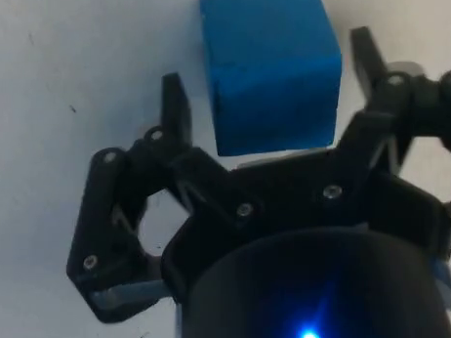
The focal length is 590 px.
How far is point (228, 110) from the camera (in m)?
0.225
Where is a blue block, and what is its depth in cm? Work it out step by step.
Location: (274, 62)
Endpoints: (207, 75), (341, 61)
Span in pixels = sqrt((341 - 207)^2 + (75 - 61)^2) = 135 px
Actual span: about 4.8 cm
Distance from the camera = focal length * actual span / span in pixels = 590 * 4.8 / 135 = 21.0 cm
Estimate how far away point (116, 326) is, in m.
0.456
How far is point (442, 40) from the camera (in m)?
0.275
